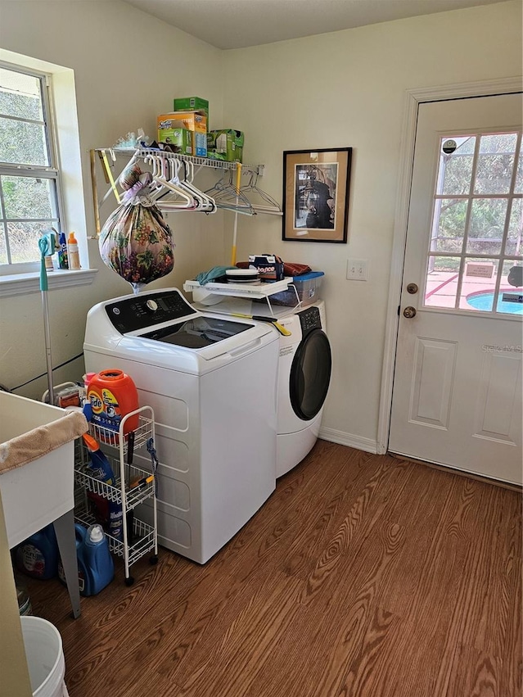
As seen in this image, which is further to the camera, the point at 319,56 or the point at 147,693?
the point at 319,56

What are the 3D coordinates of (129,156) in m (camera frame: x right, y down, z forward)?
(-0.64, -0.93, 2.24)

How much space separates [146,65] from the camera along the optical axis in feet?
7.55

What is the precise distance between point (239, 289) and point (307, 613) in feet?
4.61

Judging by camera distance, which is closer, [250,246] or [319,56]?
[319,56]

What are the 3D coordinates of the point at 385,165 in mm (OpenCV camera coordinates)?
(661, -969, 2467)

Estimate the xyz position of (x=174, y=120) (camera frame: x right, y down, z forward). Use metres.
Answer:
(-0.43, -1.12, 2.28)

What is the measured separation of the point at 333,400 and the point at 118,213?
5.93 ft

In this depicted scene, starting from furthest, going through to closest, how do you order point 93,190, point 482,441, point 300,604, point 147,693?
point 482,441
point 93,190
point 300,604
point 147,693

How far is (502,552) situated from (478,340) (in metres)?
1.02

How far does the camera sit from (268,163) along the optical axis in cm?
279

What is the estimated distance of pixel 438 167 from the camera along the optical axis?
2356mm

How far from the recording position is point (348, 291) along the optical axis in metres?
2.72

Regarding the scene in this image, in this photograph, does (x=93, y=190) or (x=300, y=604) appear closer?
(x=300, y=604)

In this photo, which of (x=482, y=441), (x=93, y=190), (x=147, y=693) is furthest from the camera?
(x=482, y=441)

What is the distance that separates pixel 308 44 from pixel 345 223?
97 centimetres

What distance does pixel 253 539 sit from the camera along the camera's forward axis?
6.93 ft

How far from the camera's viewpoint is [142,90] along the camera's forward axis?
230 cm

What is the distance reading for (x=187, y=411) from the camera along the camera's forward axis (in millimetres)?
1772

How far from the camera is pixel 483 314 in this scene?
2.40 metres

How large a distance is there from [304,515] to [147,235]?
1.51m

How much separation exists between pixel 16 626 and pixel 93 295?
1604 mm

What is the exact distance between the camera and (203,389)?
1.73 m
